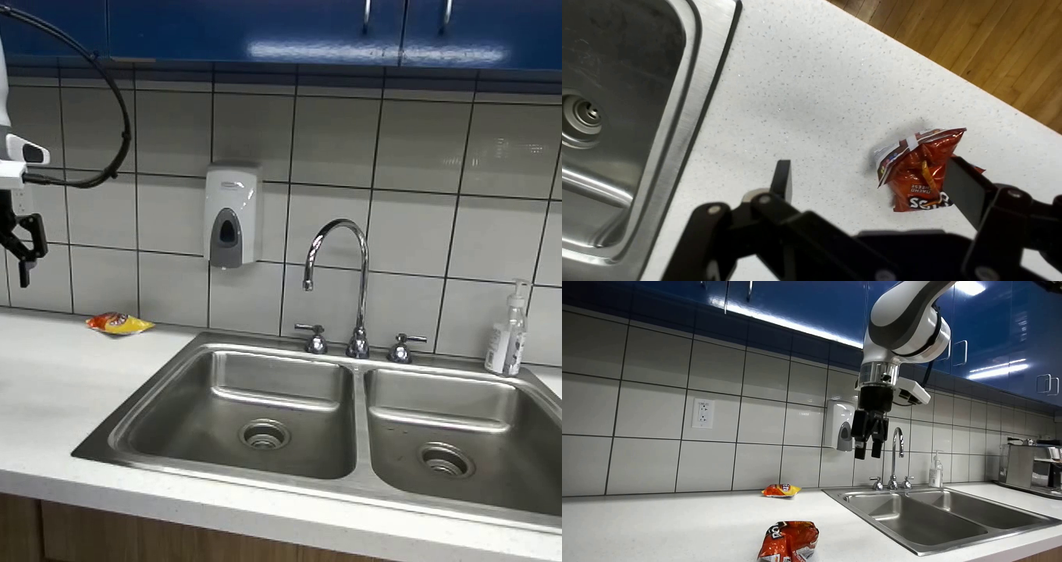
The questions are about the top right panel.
Along the camera's viewing axis, the snack pack at (913,177) is 14 in out.
The distance separating the snack pack at (913,177) and the point at (679,96) is roughly 12 in.
The depth of the point at (985,187) is 5 in.
The distance of the point at (717,99) from the point at (1044,139) is about 18 in.
